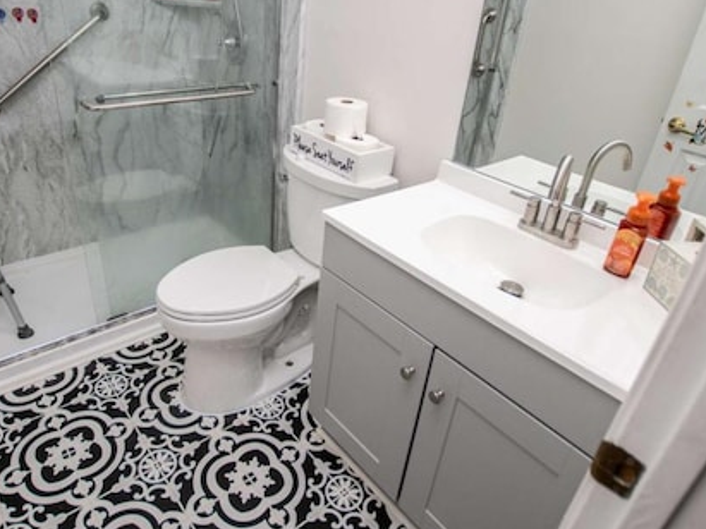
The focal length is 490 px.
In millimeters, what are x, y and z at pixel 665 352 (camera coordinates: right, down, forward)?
(267, 75, 452)

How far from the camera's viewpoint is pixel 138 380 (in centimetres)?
175

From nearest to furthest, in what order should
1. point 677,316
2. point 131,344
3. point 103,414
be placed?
point 677,316, point 103,414, point 131,344

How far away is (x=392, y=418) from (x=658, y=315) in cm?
65

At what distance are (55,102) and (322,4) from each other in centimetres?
126

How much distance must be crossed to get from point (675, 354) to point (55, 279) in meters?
2.39

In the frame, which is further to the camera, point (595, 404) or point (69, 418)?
point (69, 418)

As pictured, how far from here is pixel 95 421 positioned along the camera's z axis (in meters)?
1.58

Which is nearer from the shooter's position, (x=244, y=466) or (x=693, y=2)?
(x=693, y=2)

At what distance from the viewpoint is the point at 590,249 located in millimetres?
1246

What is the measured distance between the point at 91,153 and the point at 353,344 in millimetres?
1177

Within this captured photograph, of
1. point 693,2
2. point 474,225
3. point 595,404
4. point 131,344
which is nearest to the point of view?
point 595,404

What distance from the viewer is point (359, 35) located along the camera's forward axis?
165 centimetres

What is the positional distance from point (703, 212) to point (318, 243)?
1059mm

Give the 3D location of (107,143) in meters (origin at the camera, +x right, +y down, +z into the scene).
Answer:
(-0.90, -0.44, 1.69)

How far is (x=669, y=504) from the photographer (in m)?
0.47

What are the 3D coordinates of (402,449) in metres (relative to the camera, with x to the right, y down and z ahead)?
(0.12, 0.47, 1.31)

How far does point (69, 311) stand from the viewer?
1963 mm

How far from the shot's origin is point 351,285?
1287 millimetres

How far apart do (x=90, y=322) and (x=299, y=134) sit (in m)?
1.13

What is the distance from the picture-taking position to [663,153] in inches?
45.7

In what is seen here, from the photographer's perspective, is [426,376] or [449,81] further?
[449,81]

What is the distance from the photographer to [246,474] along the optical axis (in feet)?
4.92
